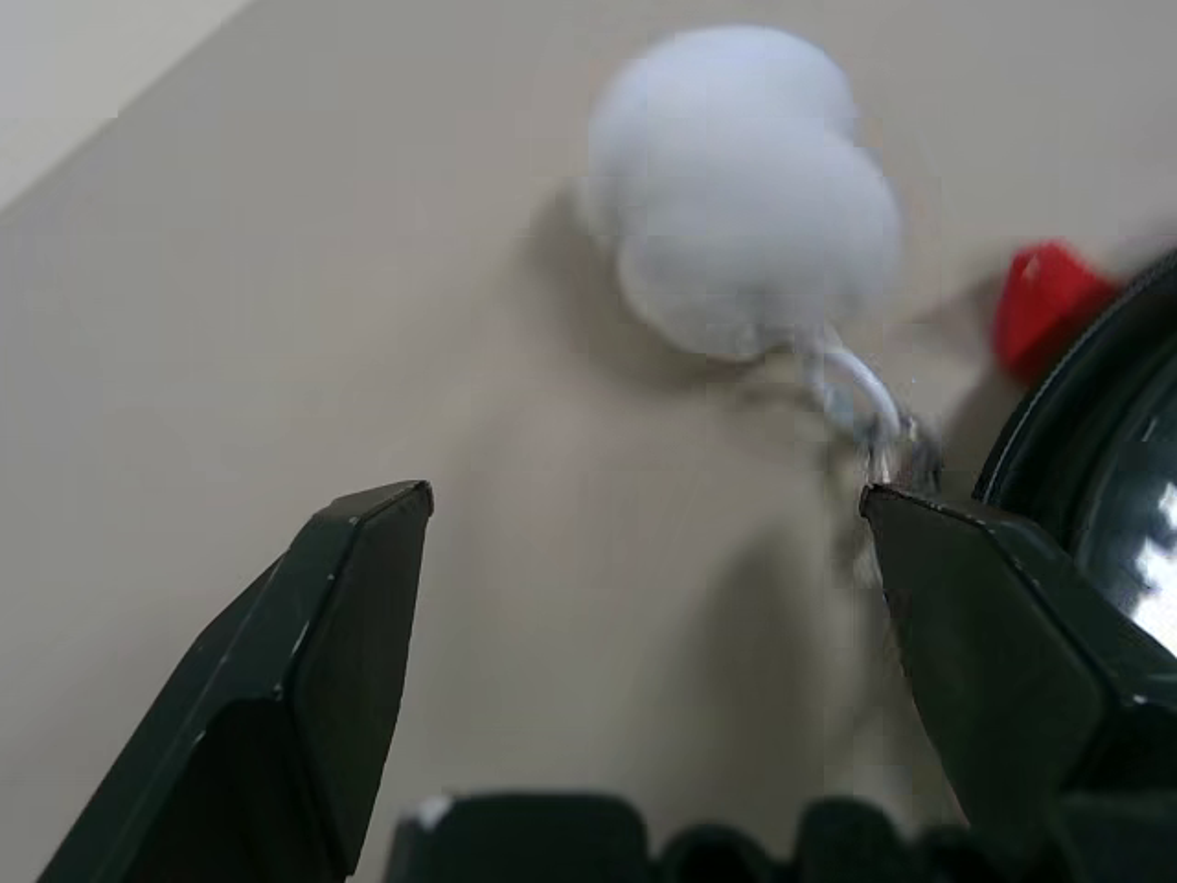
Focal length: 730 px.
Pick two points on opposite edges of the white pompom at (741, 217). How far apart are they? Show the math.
Actual span: about 6.1 cm
Endpoints: (667, 37), (793, 341)
Apparent span = sqrt((793 - 667)^2 + (341 - 37)^2) = 329 px
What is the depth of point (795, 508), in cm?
12.8
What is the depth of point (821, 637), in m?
0.117
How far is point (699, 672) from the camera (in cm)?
11.7
